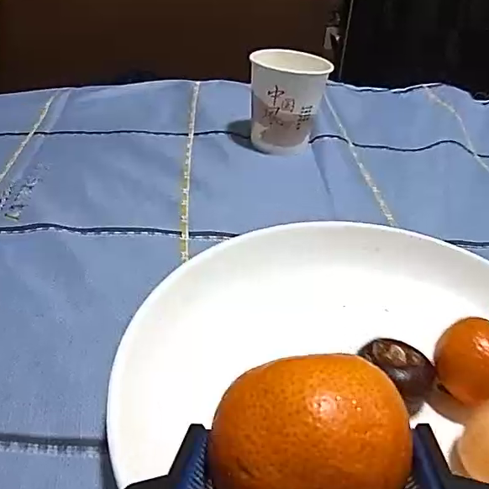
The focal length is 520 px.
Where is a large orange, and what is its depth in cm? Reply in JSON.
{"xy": [312, 441], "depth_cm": 9.8}
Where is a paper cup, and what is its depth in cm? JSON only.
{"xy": [289, 81], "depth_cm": 39.3}
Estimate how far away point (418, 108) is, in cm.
58.2
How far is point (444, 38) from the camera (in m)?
1.17
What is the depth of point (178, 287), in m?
0.24
